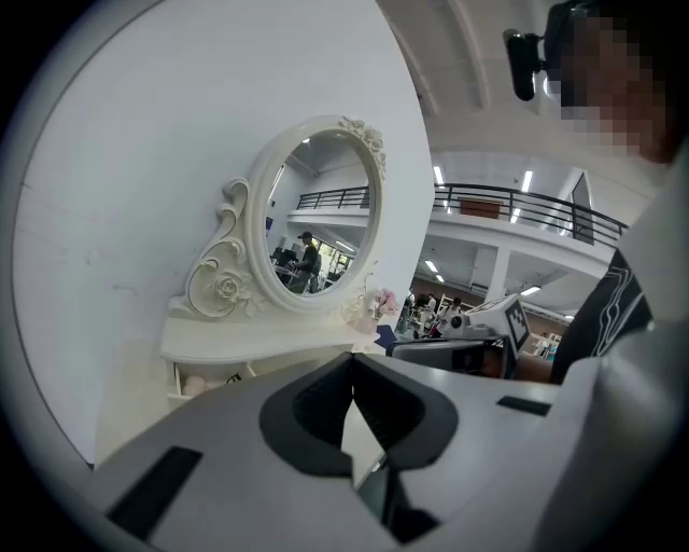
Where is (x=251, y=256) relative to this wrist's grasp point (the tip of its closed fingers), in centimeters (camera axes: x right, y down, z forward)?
(-23.1, -9.7, 23.4)

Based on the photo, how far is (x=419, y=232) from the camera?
3.927 ft

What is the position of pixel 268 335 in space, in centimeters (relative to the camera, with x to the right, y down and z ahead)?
(-20.4, 15.7, 38.1)

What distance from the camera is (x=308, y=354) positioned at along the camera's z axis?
1.698ft

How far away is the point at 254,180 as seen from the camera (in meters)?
0.297

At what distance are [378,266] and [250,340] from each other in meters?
0.614

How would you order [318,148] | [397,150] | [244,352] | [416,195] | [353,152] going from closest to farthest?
[244,352]
[318,148]
[353,152]
[397,150]
[416,195]

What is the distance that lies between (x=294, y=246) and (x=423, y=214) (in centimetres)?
111.0

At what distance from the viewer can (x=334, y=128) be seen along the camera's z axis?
0.388 meters

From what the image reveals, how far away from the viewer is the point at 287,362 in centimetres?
43.9

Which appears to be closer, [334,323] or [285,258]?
[285,258]

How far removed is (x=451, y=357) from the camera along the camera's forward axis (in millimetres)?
130

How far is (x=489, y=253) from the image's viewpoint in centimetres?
263.9

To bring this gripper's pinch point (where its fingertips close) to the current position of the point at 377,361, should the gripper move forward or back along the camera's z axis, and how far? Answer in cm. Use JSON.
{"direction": "back", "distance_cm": 2.1}

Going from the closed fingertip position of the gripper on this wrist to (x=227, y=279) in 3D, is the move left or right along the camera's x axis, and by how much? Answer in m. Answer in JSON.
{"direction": "left", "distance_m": 0.272}

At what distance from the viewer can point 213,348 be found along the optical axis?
0.239 meters

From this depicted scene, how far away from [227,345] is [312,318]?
0.312 metres

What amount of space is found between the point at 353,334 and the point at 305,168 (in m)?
0.605

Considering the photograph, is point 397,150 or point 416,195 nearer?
point 397,150

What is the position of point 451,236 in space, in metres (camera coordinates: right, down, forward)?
(1.968, -0.727, 2.742)

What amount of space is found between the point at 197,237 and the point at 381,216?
0.648 metres

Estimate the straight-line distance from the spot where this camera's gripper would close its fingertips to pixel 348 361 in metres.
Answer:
0.014

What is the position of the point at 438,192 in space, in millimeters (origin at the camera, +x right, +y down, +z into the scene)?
(2006, -1823, 3097)

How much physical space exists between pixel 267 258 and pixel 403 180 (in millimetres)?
776

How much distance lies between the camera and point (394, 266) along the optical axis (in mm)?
955

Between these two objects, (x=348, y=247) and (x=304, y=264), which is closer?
(x=304, y=264)

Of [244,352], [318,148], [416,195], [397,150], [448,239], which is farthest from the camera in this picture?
[448,239]
